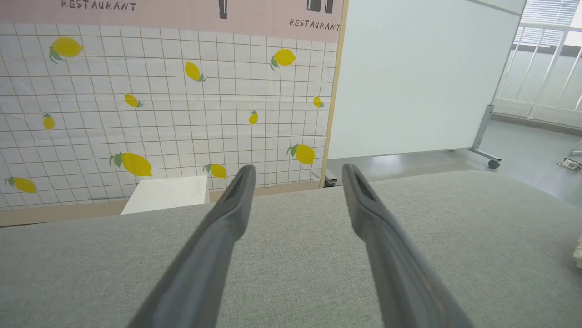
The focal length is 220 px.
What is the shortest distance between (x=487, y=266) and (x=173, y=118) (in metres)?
0.791

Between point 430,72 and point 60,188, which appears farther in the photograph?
point 430,72

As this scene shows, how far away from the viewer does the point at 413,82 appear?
110.7cm

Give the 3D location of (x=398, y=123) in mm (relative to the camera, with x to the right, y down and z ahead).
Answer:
(590, -170, 1188)

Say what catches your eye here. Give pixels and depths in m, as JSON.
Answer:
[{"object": "white box", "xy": [166, 193], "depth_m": 0.715}, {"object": "tiled lemon-patterned wall", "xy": [159, 100], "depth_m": 0.676}, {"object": "white board", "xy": [418, 77], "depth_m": 1.105}]

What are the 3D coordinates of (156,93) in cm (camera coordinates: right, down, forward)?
(-39.1, -18.5, 66.5)

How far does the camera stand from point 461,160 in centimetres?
137.8

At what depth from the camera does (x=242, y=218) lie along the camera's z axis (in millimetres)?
89

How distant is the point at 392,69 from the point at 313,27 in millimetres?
534

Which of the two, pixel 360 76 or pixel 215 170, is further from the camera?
pixel 360 76

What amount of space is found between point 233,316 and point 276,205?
16.7 cm

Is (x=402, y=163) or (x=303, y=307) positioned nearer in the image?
(x=303, y=307)

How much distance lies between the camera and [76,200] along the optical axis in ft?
2.406

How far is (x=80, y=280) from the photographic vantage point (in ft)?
0.674

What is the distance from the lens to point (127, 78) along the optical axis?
627mm

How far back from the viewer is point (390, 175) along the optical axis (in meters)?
1.188

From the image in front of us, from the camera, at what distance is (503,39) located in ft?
3.773

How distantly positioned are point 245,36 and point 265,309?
0.691 m
